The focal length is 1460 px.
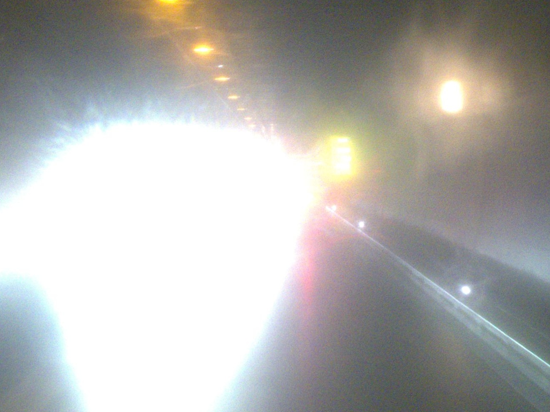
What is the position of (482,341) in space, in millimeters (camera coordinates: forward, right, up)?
(13991, 1997, -1297)

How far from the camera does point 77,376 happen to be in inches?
434

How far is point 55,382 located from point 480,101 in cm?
1635

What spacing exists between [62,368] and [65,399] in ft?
4.56

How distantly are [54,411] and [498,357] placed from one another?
447 centimetres

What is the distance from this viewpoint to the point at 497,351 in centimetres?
1287

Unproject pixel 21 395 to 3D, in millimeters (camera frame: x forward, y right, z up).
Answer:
(9841, -1705, -1268)

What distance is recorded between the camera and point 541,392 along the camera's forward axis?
10.5 m

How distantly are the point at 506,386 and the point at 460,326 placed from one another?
4.42 m

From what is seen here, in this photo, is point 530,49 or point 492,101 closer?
point 530,49

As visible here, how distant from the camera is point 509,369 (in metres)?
11.6

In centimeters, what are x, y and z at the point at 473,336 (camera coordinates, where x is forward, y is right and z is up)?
(1391, 190, -124)

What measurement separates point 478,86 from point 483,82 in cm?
15

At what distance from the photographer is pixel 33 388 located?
1050 centimetres

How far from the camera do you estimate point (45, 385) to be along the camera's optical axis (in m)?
10.9

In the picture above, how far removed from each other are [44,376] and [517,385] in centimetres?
356

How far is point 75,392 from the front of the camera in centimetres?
1046

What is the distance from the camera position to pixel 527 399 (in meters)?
10.3

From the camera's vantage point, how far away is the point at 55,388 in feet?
34.0
